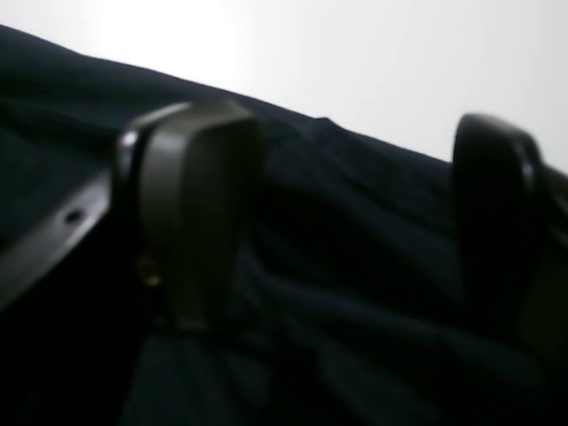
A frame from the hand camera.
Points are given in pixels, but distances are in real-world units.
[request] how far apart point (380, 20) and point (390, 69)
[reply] around 3.9 centimetres
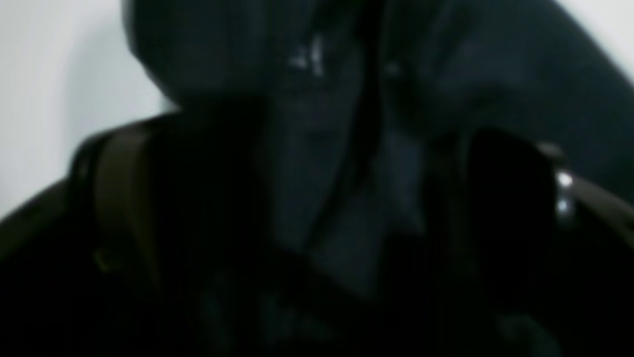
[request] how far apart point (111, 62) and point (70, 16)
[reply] around 2.0 centimetres
